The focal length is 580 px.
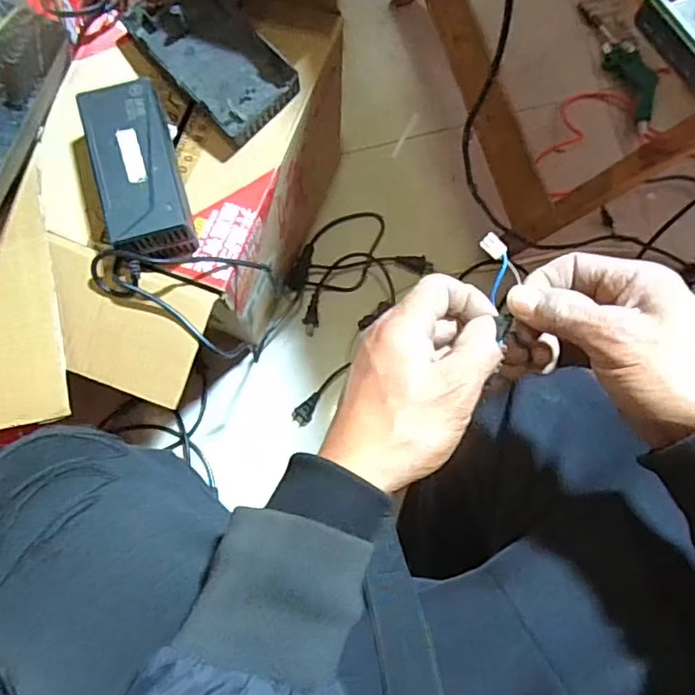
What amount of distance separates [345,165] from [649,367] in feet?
2.384

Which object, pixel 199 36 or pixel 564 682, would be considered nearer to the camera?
pixel 564 682

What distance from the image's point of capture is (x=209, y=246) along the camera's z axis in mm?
562

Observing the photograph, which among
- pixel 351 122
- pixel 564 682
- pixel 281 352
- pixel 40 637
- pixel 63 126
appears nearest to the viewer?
pixel 40 637

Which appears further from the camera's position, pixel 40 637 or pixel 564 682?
pixel 564 682

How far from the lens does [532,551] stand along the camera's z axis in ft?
1.286

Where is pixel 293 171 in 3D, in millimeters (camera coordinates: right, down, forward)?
(-58, -188, 625)

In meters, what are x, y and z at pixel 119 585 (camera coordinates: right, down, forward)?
(-0.122, 0.127, 0.304)

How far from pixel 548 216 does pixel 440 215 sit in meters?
0.178

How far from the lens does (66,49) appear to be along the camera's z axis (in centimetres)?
54.7

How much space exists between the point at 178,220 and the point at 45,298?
148 mm

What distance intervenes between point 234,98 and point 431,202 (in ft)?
1.196

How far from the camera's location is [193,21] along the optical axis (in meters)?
0.582

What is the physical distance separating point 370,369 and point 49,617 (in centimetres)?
21.2

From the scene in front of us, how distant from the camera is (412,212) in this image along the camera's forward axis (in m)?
0.857

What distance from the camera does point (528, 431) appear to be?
1.562 ft

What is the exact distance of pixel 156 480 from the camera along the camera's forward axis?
34.8 cm

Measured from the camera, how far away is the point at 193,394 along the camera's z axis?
2.662 feet

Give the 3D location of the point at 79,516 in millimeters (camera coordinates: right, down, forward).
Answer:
(-145, 91, 307)

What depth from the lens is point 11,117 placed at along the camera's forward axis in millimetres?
543

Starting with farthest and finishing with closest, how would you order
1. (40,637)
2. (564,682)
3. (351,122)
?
(351,122) → (564,682) → (40,637)

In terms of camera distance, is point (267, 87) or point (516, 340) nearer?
point (516, 340)

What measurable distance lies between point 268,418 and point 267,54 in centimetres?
45.1
